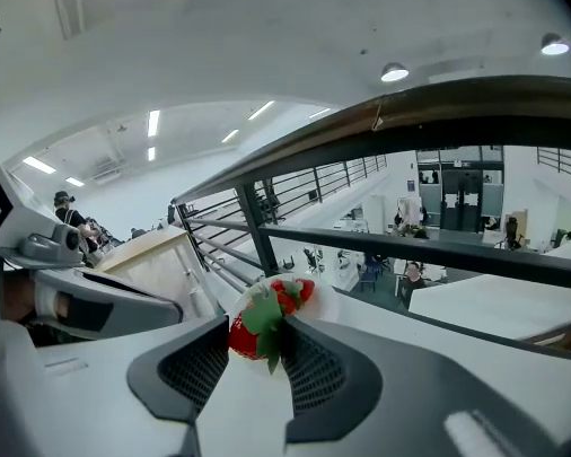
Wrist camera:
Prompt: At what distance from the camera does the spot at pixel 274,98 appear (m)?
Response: 2.465 m

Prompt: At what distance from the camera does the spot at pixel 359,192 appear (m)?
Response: 4.304 m

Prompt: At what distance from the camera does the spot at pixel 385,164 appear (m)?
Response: 6.245 m

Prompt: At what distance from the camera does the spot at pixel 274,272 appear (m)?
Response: 0.629 m

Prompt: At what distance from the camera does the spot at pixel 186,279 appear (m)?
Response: 1.980 m

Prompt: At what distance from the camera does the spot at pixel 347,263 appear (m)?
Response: 4.380 m

